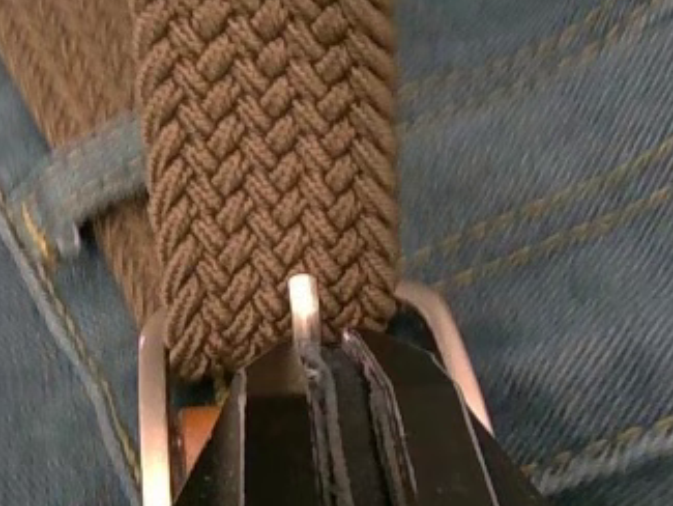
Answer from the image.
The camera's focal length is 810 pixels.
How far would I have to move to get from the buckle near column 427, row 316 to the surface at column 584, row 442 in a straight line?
2.6 cm
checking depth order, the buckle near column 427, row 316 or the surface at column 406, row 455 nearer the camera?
the surface at column 406, row 455
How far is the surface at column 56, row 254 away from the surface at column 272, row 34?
6.0 cm
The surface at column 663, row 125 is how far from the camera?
12.5 cm
